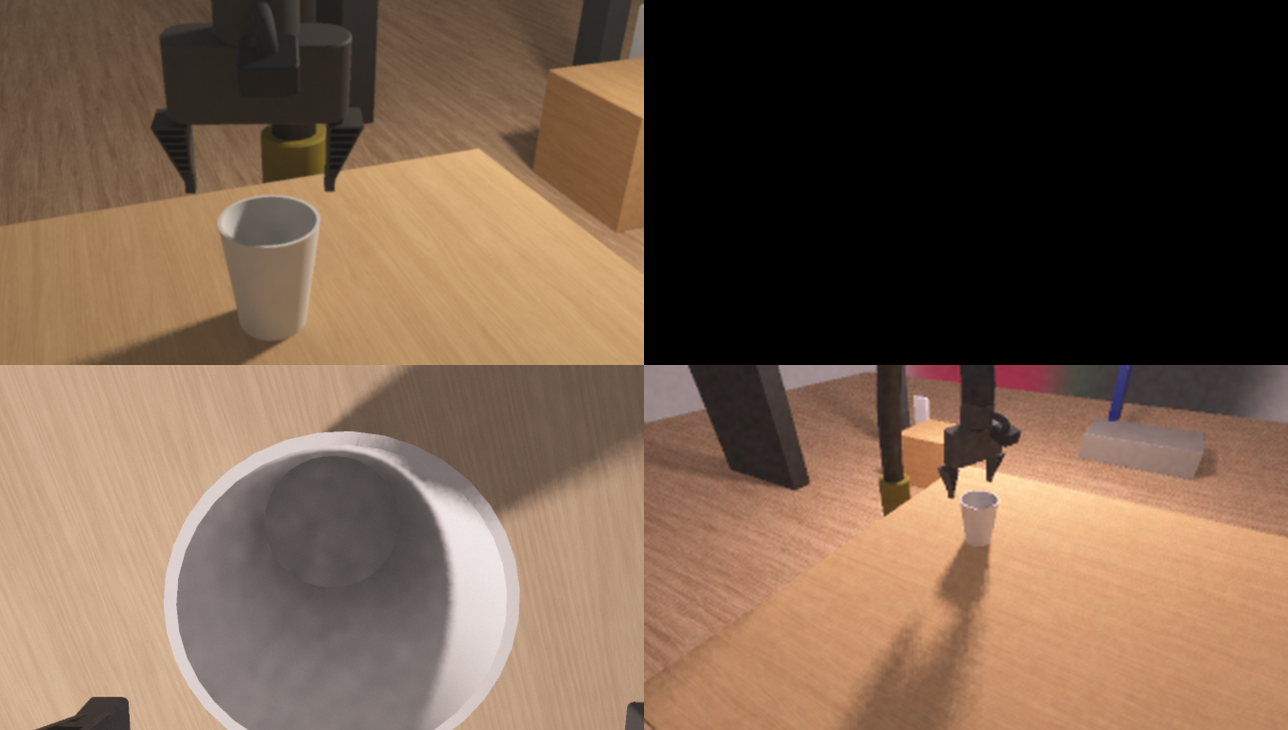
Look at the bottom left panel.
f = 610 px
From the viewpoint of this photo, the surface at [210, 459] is 23.7 centimetres away.
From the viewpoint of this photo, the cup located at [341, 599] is 23.6 centimetres away.
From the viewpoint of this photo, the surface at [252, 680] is 17.0 centimetres away.
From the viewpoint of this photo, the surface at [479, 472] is 23.9 centimetres away.
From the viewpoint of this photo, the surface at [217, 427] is 23.4 centimetres away.
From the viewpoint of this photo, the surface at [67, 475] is 23.8 centimetres away.
